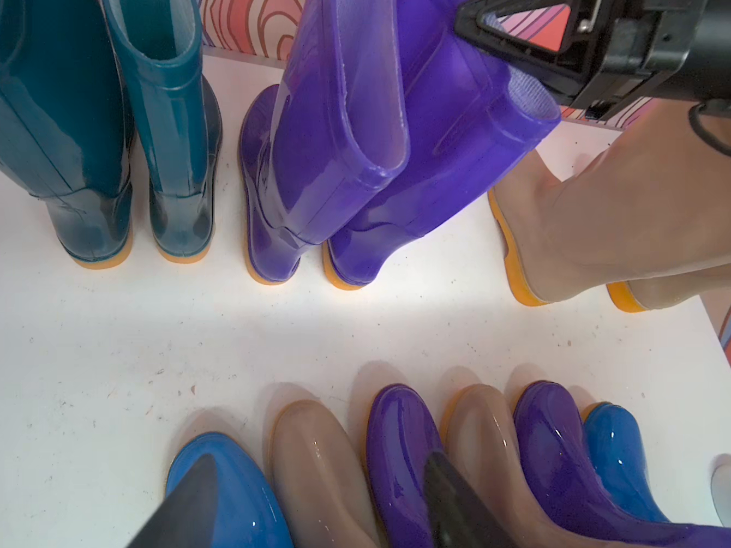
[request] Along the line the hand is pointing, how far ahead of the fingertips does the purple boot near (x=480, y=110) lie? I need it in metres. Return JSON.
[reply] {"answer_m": 0.173}
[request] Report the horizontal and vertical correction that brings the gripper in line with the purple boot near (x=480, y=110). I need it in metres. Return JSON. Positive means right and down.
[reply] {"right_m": 0.096, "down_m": -0.068}
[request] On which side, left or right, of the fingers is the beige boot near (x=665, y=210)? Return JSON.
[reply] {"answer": "right"}
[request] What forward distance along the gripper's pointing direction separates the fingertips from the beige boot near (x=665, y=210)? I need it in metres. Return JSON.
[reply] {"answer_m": 0.250}
